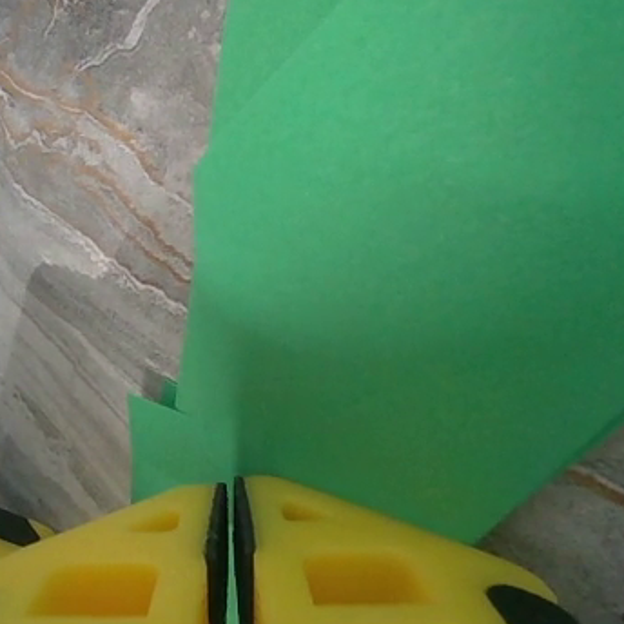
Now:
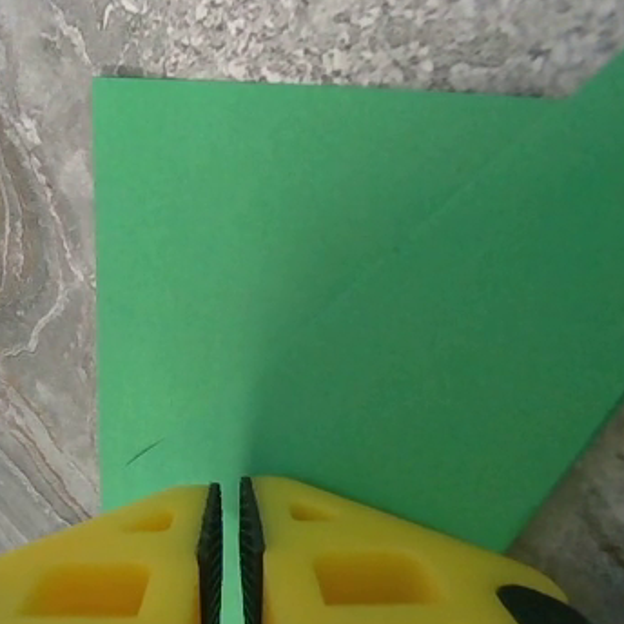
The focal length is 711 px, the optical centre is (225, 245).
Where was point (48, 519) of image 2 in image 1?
[121, 292]
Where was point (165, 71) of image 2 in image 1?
out of view
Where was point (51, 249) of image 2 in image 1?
out of view
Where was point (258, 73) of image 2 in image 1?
out of view
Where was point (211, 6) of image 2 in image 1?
out of view
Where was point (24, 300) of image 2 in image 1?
out of view
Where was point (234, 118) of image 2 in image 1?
out of view
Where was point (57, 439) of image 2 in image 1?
[155, 168]
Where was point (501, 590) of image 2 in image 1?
on the gripper
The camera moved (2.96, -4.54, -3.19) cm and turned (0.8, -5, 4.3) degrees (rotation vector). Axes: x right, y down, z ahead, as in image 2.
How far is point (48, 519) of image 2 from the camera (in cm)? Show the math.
In image 1: (121, 292)
Lens distortion: small
With the camera's turn undone = (121, 292) rotated by (-0.8, 5, -4.3) degrees = (188, 307)
Parallax in y = 307 − 519 = -212 px
Pixels from centre = 307 − 245 = 62 px
Depth = (focal length × move down − pixels from centre × move ahead) ÷ parallax = (711 × (-4.54) − 62 × (-3.19)) ÷ (-212) = (-3227.94 − (-197.78)) ÷ (-212) = -3030.16 ÷ (-212) = 14.3 cm
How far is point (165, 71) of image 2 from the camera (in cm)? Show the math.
In image 1: out of view, so can't triangulate
Estimated depth ≈ 9.3 cm
